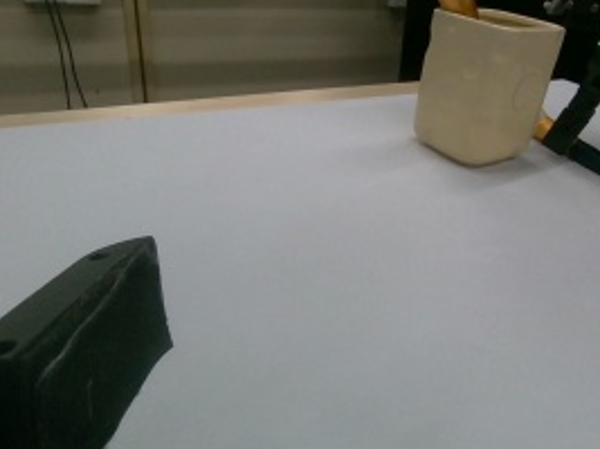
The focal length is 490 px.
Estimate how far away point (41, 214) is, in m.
0.28
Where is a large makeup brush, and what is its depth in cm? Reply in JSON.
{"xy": [455, 1], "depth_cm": 36.6}
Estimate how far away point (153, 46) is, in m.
1.42
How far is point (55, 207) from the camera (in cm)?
28.3
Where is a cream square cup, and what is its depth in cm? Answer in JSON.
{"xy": [491, 59], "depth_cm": 34.7}
